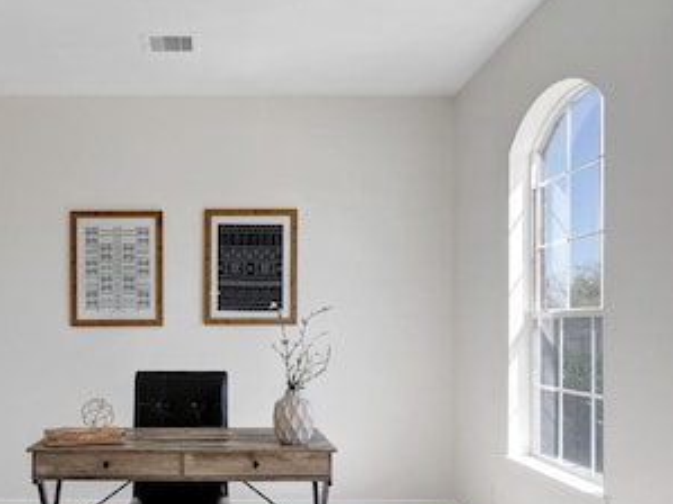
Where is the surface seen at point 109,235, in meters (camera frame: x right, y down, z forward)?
(-1.55, -0.12, 4.26)

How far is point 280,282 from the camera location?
4.45m

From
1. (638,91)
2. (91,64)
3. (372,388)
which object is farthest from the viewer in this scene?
(372,388)

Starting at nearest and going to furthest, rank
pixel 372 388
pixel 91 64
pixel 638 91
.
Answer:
pixel 638 91
pixel 91 64
pixel 372 388

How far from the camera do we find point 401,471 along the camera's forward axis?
4.49m

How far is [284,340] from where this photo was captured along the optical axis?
414 cm

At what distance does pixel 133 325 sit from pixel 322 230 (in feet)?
4.75

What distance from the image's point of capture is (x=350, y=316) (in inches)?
178

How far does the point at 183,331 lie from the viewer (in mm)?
4303

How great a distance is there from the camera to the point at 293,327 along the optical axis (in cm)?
443

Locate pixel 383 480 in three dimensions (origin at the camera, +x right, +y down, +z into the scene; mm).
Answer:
(305, 1571, 4458)

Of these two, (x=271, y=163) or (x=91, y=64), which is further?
(x=271, y=163)

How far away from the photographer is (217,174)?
447 centimetres

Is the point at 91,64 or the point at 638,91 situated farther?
the point at 91,64

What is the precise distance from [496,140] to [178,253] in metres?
2.07

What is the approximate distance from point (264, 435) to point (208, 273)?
1.89 m

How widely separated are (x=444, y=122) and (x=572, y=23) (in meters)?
1.53

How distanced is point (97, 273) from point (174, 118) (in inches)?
46.7

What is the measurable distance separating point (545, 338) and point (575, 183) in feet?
2.63

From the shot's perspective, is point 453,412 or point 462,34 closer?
point 462,34

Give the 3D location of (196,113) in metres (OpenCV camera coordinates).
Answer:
(-0.98, -0.94, 4.49)

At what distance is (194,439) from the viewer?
2485 mm

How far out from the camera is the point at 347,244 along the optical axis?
4.59 m
